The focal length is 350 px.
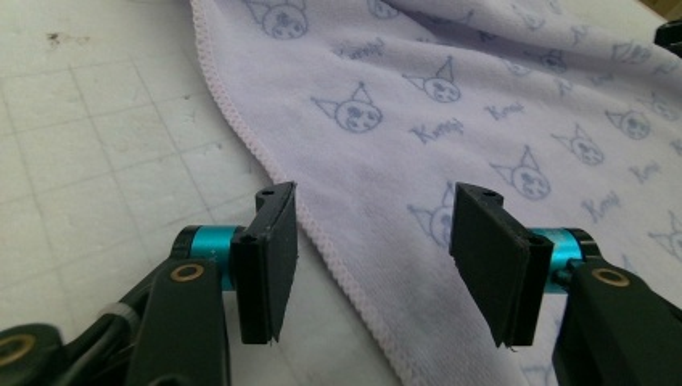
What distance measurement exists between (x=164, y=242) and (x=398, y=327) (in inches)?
2.72

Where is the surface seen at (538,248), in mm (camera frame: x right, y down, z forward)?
(38, 11, 67)

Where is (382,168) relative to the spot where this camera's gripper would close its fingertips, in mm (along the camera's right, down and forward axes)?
(5, -16, 9)

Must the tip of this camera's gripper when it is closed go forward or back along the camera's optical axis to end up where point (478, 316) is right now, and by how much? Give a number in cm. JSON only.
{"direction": "back", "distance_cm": 1.8}

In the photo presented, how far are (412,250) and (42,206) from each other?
0.105 m

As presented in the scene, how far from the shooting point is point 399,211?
0.366ft

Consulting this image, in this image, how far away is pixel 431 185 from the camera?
125 mm

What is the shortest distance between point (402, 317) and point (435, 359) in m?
0.013

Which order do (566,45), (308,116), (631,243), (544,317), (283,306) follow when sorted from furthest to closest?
(566,45), (631,243), (308,116), (544,317), (283,306)

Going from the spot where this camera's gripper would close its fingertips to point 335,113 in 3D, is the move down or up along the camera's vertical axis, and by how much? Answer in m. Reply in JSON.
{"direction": "up", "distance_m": 0.038}

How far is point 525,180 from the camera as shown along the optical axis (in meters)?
0.153

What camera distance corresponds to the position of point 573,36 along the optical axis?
0.202 meters

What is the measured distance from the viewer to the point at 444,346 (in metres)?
0.090

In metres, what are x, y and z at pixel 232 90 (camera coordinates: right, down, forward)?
(-0.038, -0.036, 0.122)

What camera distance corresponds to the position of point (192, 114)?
0.415ft

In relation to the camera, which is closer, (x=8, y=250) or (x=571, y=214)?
(x=8, y=250)

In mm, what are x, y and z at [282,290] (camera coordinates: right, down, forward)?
(-13, 21, 77)

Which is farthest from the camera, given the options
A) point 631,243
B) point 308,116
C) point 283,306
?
point 631,243

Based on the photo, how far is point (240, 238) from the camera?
0.225 ft

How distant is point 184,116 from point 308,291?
0.251 feet

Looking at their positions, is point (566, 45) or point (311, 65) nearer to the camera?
point (311, 65)

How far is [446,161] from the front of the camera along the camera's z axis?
0.457 ft

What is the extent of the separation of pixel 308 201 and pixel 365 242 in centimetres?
2.0

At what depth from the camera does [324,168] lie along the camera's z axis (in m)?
0.113

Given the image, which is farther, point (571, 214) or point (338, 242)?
point (571, 214)

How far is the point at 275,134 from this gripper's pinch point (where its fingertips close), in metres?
0.042

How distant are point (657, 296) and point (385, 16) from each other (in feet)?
0.547
